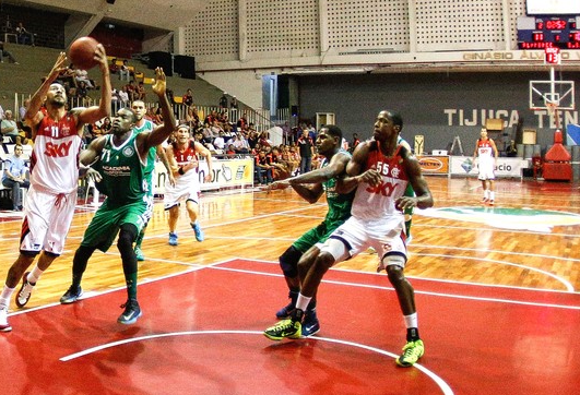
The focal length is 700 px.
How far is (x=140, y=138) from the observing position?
6196 mm

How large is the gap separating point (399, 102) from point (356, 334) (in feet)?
91.4

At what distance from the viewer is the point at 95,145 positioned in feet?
21.0

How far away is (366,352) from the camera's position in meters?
5.12

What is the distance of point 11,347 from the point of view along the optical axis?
16.9ft

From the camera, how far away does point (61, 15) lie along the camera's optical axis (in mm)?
29950

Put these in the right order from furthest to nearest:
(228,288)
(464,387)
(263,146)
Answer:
(263,146) → (228,288) → (464,387)

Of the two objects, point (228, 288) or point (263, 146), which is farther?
point (263, 146)

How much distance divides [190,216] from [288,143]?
20915 millimetres

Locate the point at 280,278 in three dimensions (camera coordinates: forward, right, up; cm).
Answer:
(790, -11, -93)

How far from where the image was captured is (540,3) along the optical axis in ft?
95.5

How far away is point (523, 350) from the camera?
5.21 metres

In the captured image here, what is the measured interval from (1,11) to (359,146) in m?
26.5

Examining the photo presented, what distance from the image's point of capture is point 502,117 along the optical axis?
31.5 m

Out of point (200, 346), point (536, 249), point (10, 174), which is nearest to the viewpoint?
point (200, 346)

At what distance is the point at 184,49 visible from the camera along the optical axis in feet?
111

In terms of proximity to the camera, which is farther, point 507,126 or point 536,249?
point 507,126

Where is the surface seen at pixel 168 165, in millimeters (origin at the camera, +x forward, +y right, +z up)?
(9132, -1580, 418)

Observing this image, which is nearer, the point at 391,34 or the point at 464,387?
the point at 464,387

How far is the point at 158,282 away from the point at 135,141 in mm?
2079

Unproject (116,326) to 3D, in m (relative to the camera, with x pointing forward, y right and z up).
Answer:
(5.79, -1.45, -1.08)

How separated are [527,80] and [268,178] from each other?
543 inches

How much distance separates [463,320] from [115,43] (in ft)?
96.7
